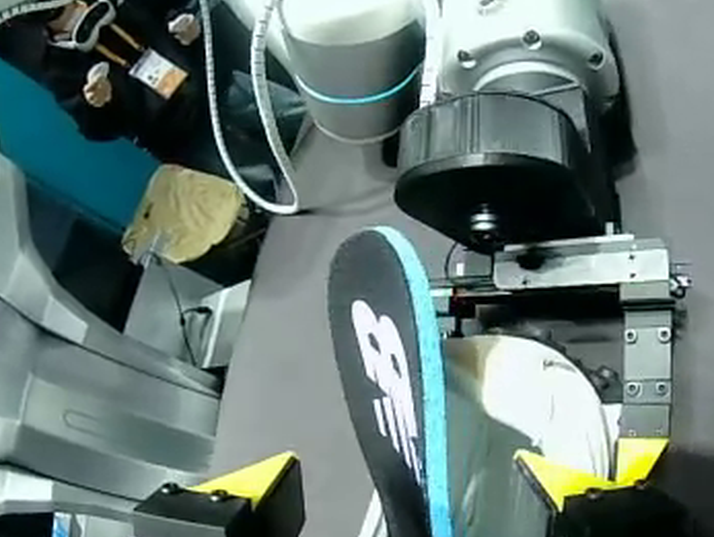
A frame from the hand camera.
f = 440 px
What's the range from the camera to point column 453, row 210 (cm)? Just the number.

14.9

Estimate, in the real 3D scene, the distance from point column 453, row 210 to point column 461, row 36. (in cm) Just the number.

10.3

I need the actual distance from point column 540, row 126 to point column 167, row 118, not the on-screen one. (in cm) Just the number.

135.6

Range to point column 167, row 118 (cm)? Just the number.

122.8

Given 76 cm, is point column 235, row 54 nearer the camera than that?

No.

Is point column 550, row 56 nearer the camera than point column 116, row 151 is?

Yes.

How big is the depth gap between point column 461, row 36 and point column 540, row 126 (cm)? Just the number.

6.5

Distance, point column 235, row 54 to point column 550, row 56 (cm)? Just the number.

131.5

